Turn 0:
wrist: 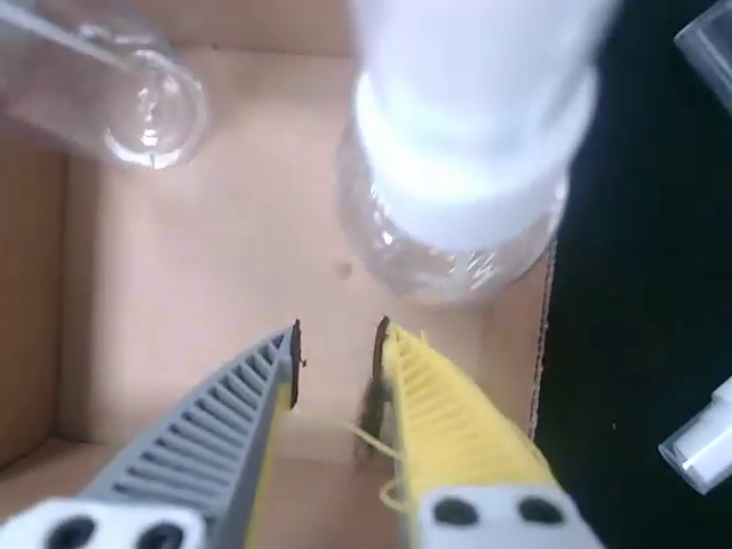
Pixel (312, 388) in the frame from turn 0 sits 18 centimetres from the camera.
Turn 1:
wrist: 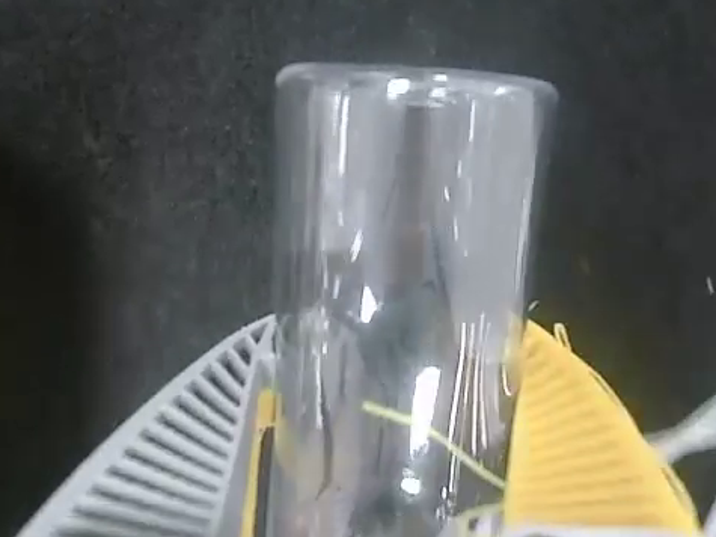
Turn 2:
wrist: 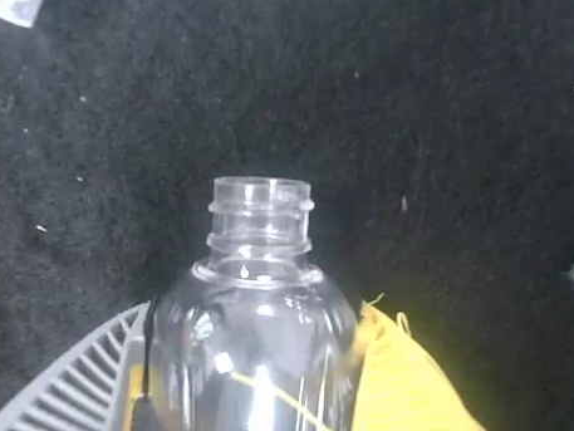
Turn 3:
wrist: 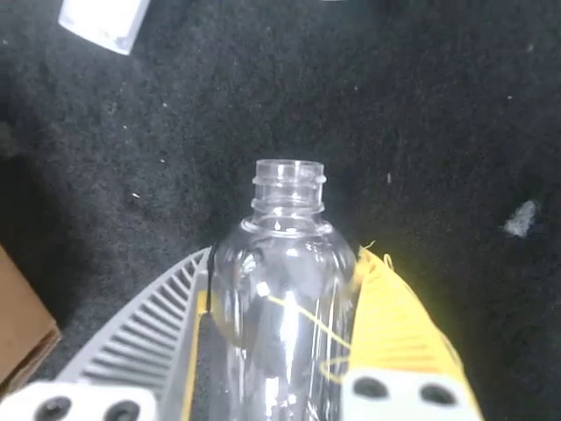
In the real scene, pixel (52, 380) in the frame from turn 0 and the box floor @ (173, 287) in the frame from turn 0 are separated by 5 centimetres, point to point.
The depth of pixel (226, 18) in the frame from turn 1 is 13 centimetres.
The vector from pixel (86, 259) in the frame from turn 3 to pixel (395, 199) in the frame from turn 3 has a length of 11 centimetres.
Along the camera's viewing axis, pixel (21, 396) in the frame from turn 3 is 7 centimetres out.
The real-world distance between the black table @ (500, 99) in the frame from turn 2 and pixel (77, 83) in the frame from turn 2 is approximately 9 centimetres.
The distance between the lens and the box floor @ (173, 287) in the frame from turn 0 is 19 centimetres.
